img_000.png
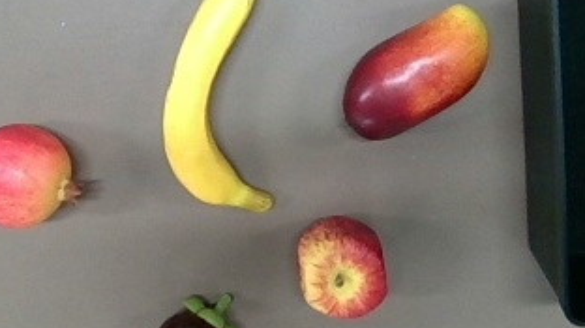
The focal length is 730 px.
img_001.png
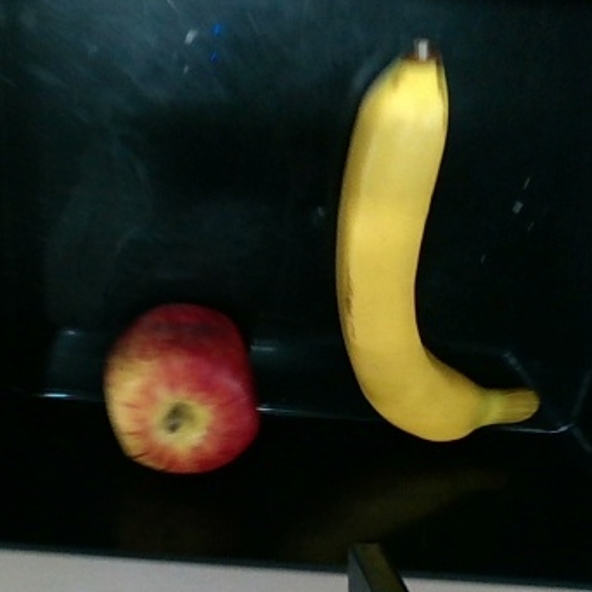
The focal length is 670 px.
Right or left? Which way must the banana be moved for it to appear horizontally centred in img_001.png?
Left

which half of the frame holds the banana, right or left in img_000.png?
Left

